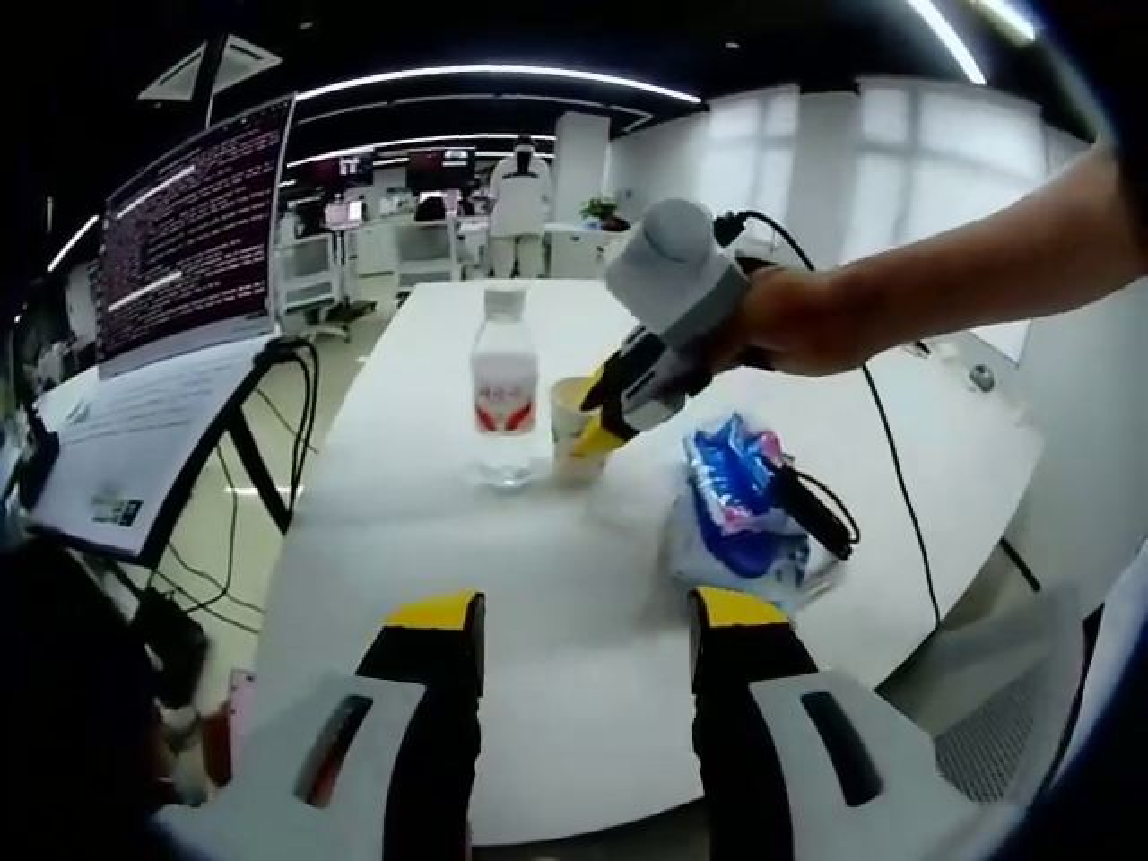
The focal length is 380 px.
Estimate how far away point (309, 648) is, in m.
0.180
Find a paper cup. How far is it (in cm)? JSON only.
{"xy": [567, 420], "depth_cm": 31.6}
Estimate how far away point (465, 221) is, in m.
2.918
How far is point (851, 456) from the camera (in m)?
0.431
